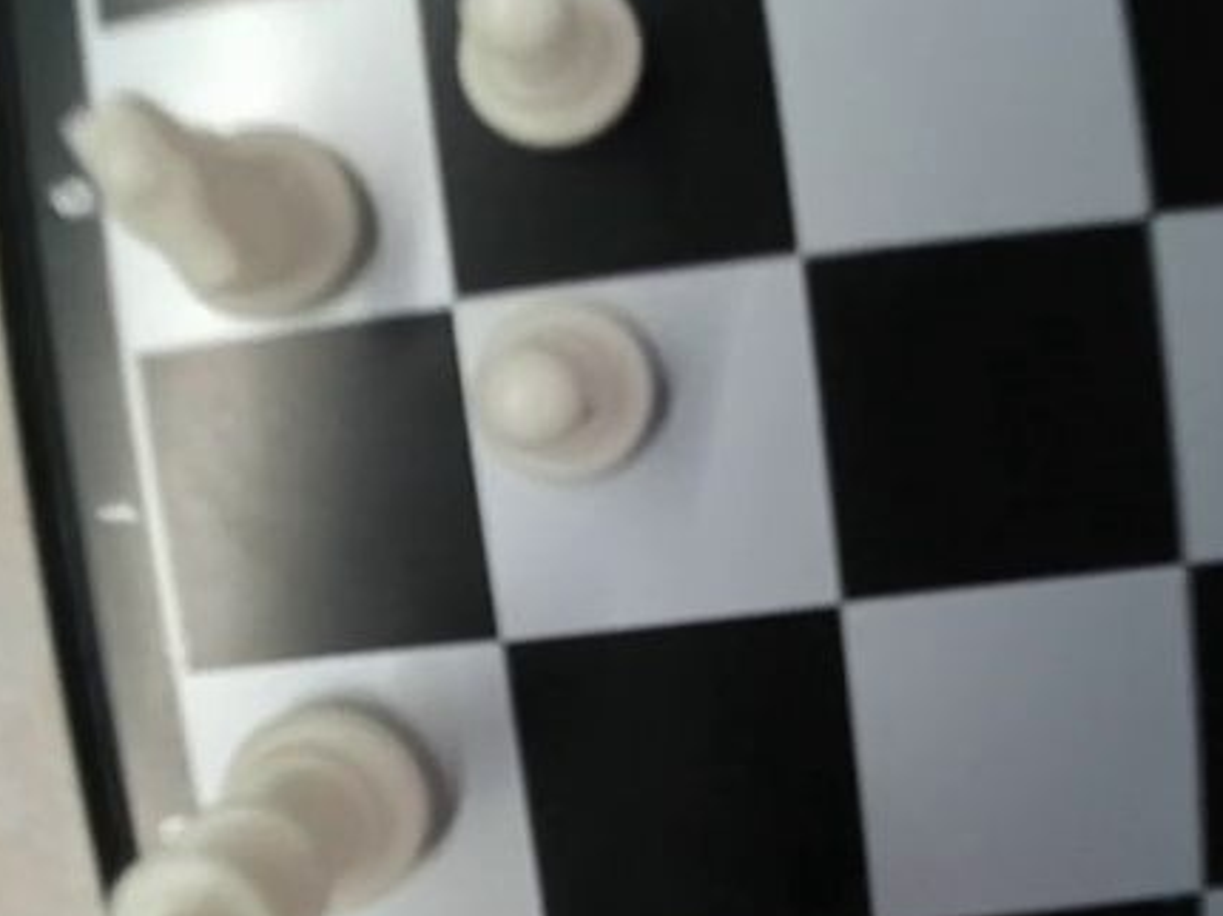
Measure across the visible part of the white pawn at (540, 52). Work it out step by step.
Actual span ≈ 1.6 cm
Opposite edges: (459, 52), (641, 52)
Span in the image = 641 - 459 = 182 px
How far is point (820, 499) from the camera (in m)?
0.129
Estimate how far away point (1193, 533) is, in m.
0.126
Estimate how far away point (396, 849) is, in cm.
13.0
